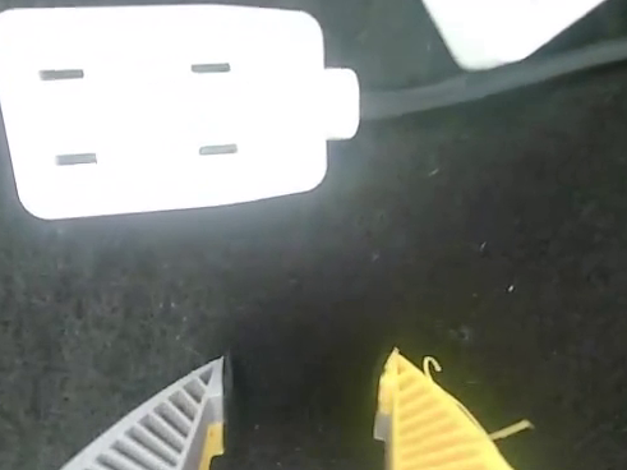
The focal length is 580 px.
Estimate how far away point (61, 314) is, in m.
0.115
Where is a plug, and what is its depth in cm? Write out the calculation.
Pixel: (142, 109)
Opposite edges: (3, 116), (358, 88)
Size in the image = √((358 − 3)² + (116 − 88)²) = 356 px
Physical size ≈ 5.5 cm
Distance = focal length × physical size ÷ size in the image = 580 × 5.5 ÷ 356 = 9.0 cm
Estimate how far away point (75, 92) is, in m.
0.085
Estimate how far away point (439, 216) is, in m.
0.115
